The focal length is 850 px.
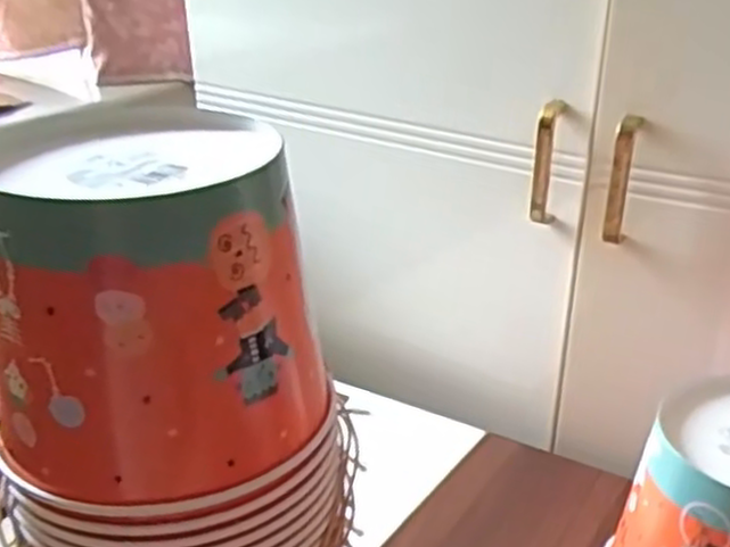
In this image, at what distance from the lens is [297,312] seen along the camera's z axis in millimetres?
393

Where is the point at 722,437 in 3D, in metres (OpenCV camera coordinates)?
(0.216, 0.099, 0.492)

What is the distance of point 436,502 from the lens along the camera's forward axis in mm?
727

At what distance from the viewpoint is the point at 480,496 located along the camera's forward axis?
0.729 m

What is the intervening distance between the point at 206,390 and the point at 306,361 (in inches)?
2.40

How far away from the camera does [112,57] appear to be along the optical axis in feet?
4.025

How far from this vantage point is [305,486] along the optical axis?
0.414 meters

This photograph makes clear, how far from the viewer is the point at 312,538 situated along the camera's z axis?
420 millimetres

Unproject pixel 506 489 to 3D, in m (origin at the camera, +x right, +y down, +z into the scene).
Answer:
(0.127, 0.194, 0.734)

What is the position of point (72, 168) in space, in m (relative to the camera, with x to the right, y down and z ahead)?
(-0.129, -0.044, 0.390)

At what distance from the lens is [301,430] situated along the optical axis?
15.88 inches

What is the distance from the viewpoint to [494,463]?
2.523 ft

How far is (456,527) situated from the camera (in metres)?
0.693

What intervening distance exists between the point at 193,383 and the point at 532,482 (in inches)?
18.25
